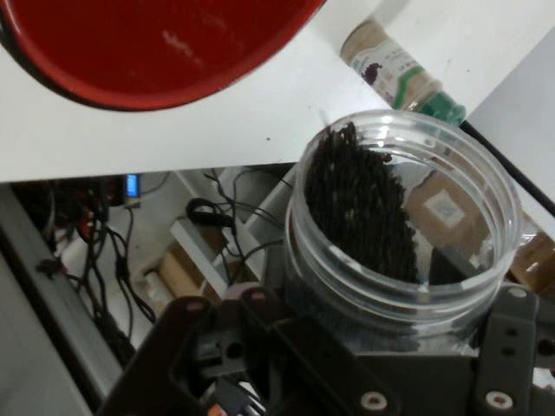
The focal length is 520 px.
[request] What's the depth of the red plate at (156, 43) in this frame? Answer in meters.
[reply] 0.225
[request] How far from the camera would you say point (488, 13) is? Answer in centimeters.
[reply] 55.1
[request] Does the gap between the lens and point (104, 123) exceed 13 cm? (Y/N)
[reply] Y
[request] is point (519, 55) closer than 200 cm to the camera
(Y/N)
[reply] Y
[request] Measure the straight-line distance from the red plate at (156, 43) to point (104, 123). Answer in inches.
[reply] 3.7
